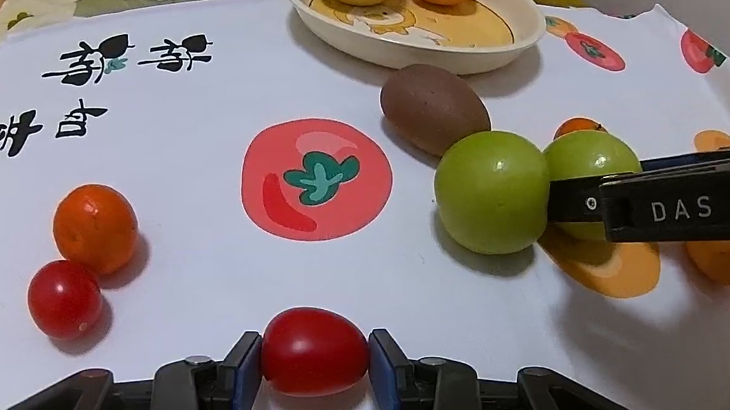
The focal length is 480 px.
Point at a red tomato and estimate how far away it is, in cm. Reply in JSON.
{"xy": [314, 351], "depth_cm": 13.7}
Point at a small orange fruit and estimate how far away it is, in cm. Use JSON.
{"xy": [95, 220], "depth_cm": 17.6}
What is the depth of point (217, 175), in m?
0.236
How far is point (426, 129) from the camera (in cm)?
23.1
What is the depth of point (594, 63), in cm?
33.4
